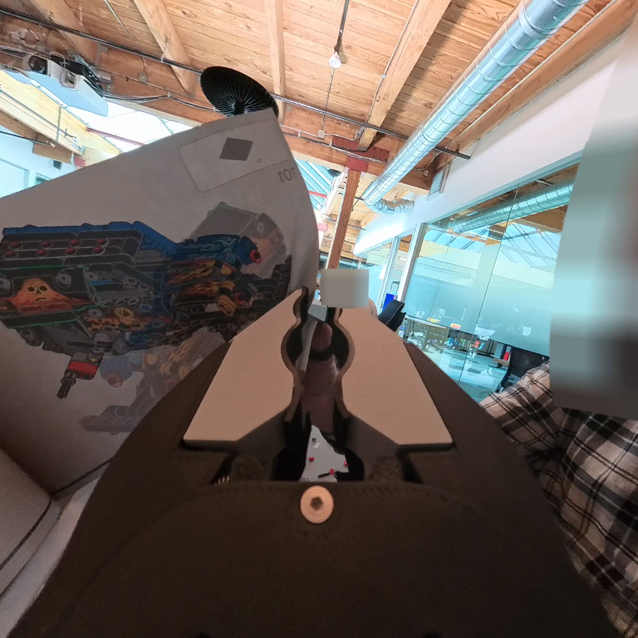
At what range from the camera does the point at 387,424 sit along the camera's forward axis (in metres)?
0.07

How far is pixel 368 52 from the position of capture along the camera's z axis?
2.74 meters

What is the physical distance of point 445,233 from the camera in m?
3.73

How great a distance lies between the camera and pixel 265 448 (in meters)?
0.07

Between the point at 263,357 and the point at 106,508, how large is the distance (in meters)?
0.05

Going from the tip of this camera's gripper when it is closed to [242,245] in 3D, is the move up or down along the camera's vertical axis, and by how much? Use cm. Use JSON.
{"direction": "up", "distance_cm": 2.3}

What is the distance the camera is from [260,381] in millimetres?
79

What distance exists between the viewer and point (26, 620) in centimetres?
4.0

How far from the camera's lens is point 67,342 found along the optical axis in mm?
123

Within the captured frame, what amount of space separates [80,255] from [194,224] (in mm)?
50

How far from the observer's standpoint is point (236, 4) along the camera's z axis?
8.463 feet

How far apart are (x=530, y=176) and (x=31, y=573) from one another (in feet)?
10.89

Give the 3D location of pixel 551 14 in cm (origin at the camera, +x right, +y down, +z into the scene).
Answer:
(115.3, -150.9, 132.6)

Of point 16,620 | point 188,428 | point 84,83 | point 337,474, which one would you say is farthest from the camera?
point 84,83

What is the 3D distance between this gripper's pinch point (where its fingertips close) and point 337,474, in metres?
0.42

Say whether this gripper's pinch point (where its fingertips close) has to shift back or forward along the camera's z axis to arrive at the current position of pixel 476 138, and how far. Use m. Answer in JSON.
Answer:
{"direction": "forward", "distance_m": 3.081}

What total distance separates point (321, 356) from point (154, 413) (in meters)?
0.14

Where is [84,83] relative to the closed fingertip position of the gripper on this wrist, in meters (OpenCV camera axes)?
(-2.804, -2.804, 3.049)

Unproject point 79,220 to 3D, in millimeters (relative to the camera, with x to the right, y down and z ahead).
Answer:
(-103, -42, 115)

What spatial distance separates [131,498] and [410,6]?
3.52m

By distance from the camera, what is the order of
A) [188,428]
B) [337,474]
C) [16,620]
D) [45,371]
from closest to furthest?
[188,428], [16,620], [45,371], [337,474]

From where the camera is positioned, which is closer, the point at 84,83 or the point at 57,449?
the point at 57,449

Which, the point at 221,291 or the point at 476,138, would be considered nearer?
the point at 221,291

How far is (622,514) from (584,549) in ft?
0.21

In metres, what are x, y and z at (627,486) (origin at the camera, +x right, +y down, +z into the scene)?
(0.340, 0.184, 0.294)

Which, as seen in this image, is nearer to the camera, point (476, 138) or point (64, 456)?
point (64, 456)

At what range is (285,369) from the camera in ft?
0.28
